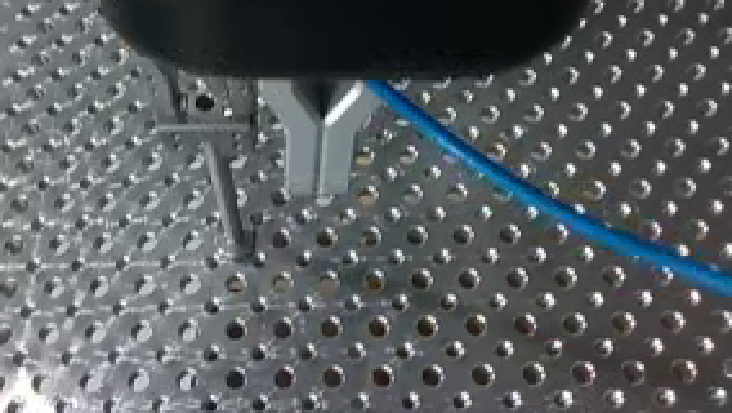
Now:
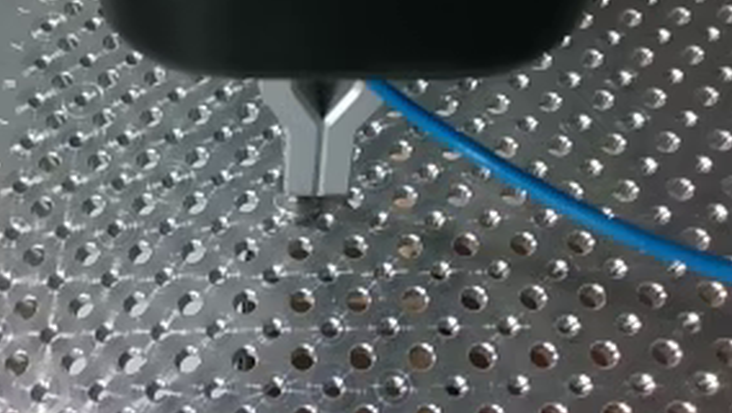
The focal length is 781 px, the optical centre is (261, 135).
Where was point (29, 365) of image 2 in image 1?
[5, 385]
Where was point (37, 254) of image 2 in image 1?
[10, 287]
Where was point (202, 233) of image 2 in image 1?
[153, 270]
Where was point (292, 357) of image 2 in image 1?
[227, 378]
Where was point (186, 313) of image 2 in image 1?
[139, 340]
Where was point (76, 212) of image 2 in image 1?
[44, 251]
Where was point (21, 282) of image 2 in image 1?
out of view
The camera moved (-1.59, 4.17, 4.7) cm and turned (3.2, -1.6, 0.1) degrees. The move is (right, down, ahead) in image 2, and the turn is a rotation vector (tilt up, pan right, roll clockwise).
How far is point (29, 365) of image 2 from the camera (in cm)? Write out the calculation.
In image 1: (5, 385)
Lens distortion: small
With the camera's turn undone = (5, 385) rotated by (-3.2, 1.6, -0.1) degrees = (25, 432)
Disparity in y = 432 - 365 = 67 px
Pixels from centre = 432 - 135 = 297 px
Depth = (focal length × move down - pixels from centre × move ahead) / disparity = (781 × 4.17 - 297 × 4.7) / 67 = (3256.77 - 1395.9) / 67 = 1860.87 / 67 = 27.8 cm
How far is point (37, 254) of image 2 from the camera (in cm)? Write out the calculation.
In image 1: (10, 287)
Lens distortion: small
With the camera's turn undone = (10, 287) rotated by (-3.2, 1.6, -0.1) degrees = (31, 332)
Disparity in y = 332 - 254 = 78 px
Pixels from centre = 332 - 135 = 197 px
Depth = (focal length × move down - pixels from centre × move ahead) / disparity = (781 × 4.17 - 197 × 4.7) / 78 = (3256.77 - 925.9) / 78 = 2330.87 / 78 = 29.9 cm
